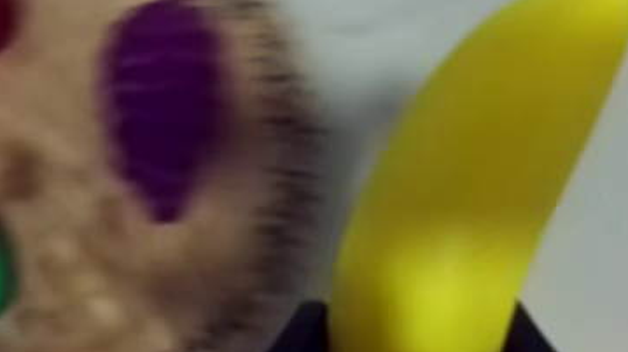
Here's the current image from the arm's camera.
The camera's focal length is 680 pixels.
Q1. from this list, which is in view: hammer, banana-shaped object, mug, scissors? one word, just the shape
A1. Banana

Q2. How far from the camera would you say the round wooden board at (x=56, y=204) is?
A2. 13.8 in

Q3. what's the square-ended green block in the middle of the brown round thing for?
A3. There's no green block in the middle of the brown round thing; the piece fully in view on it is purple and tapers to a point.

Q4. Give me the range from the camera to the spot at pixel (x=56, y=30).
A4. 14.3 in

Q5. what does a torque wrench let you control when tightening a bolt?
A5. It lets you control how much torque is applied to the bolt.

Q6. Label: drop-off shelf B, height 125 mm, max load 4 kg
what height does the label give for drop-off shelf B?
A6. The label gives a height of 125 mm.

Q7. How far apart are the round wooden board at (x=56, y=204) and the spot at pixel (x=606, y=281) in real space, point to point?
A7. 12.8 in

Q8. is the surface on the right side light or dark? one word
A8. Light

